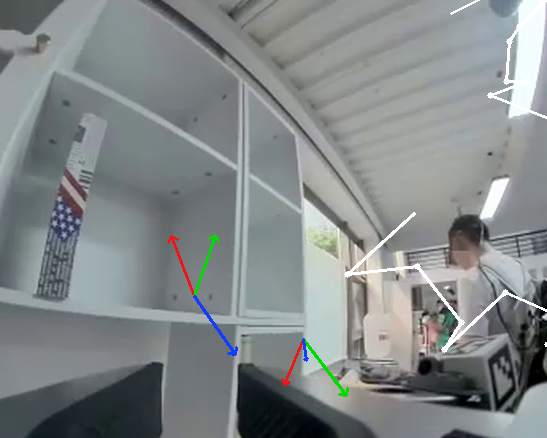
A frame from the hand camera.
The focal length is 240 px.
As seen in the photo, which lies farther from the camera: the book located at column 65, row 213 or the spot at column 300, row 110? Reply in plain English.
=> Between the book located at column 65, row 213 and the spot at column 300, row 110, the object deeper in the scene is the spot at column 300, row 110.
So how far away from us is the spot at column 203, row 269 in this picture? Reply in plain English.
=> The estimated depth of the spot at column 203, row 269 from the camera is 0.48 m.
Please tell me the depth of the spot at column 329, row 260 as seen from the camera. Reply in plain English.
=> The distance from the camera to the spot at column 329, row 260 is 2.84 m.
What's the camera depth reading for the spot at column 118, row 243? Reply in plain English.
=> From the viewpoint of this photo, the spot at column 118, row 243 is 0.47 m away.
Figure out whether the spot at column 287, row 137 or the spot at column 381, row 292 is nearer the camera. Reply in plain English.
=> Of the spot at column 381, row 292 and the spot at column 287, row 137, the camera is closer to the spot at column 287, row 137.
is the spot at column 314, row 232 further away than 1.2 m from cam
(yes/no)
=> Yes
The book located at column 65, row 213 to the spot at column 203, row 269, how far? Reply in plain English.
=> Measured in 3D, the distance from the book located at column 65, row 213 to the spot at column 203, row 269 is 0.31 m.
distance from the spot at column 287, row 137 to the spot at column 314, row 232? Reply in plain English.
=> The distance from the spot at column 287, row 137 to the spot at column 314, row 232 is 2.13 m.
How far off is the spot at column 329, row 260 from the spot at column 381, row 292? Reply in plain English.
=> The spot at column 381, row 292 and the spot at column 329, row 260 sit about 1.83 m from each other.
